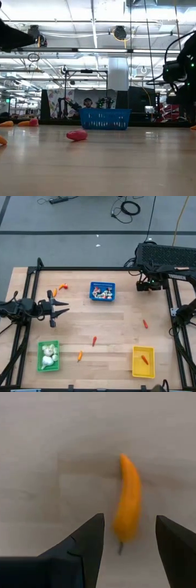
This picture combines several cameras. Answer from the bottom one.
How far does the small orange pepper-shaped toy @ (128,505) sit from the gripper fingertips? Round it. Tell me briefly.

My estimate: 1 centimetre.

